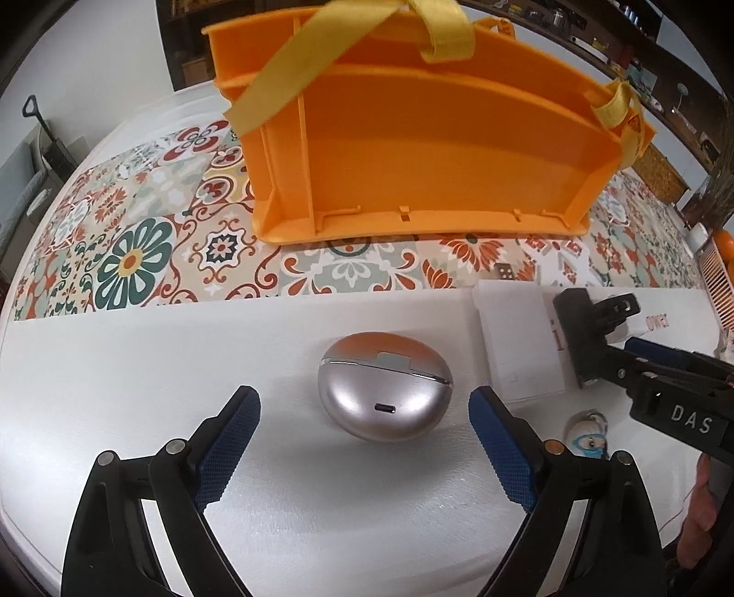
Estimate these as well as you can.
Which has the larger distance to the camera, the patterned tile cloth located at [138, 239] or the white strip located at [184, 368]? Answer in JSON. Answer: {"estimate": "patterned tile cloth"}
Which has the larger distance to the camera, the orange plastic organizer located at [413, 147] or the surface at [345, 278]? Answer in JSON. Answer: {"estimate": "surface at [345, 278]"}
How far does the silver oval earbud case located at [386, 391] lie from the point of view of this shot? Answer in m. Answer in JSON. Answer: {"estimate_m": 0.116}
How much is the distance from the silver oval earbud case located at [386, 391] to the patterned tile cloth located at [138, 239]? Answer in m. Answer in JSON. Answer: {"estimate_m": 0.238}
